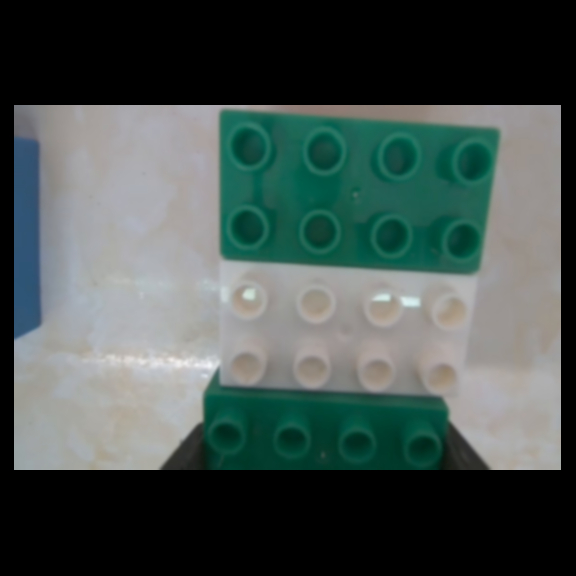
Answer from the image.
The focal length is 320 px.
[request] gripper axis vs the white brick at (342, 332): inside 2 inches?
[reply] Yes.
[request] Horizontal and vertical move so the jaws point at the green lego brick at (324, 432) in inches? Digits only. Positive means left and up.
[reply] (0.0, 0.6)
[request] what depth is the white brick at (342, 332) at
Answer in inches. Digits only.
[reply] 3.2
